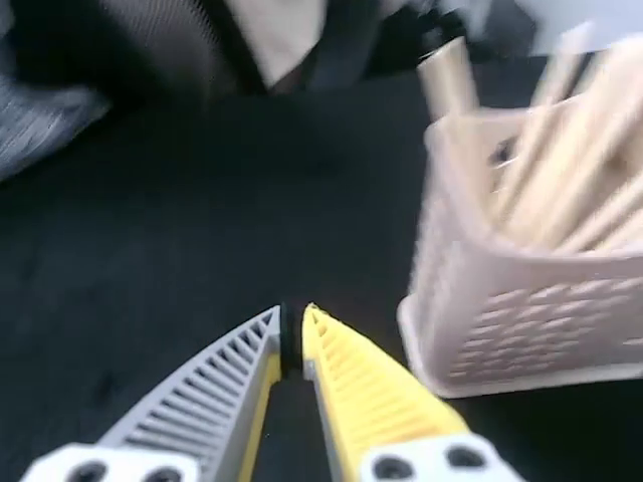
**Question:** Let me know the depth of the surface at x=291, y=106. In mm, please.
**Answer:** about 422 millimeters

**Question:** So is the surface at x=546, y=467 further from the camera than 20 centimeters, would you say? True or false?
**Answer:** true

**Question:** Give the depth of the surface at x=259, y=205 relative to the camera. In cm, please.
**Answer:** about 37.4 centimeters

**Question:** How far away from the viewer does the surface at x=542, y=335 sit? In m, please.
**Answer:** about 0.226 meters

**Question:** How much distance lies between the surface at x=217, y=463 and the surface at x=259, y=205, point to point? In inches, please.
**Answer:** about 12.0 inches

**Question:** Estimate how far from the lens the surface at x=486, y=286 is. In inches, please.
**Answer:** about 7.2 inches

